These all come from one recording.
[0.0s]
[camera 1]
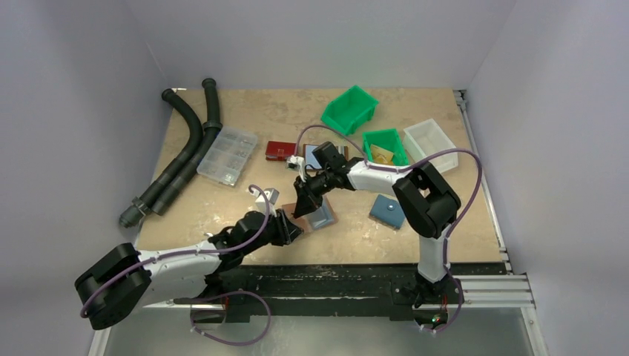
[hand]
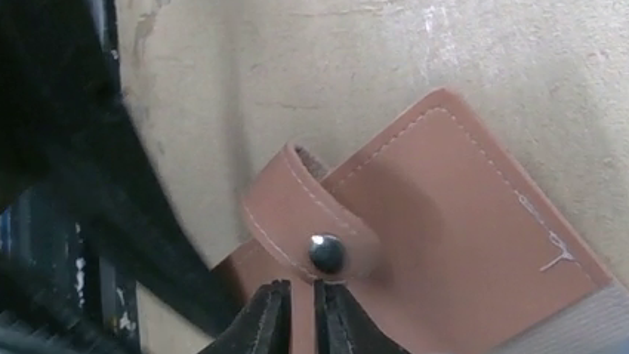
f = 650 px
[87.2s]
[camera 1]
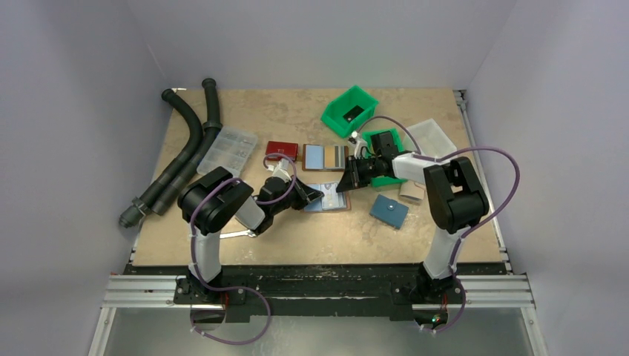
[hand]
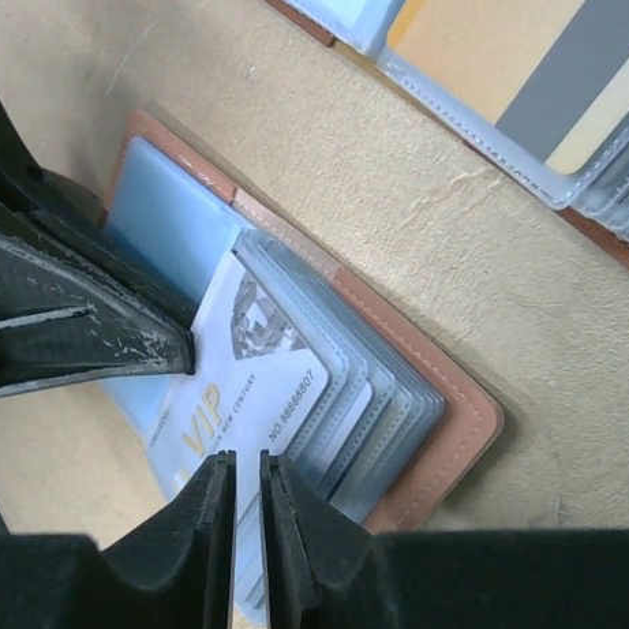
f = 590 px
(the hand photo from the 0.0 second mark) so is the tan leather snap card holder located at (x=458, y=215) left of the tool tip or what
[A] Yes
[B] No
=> [B]
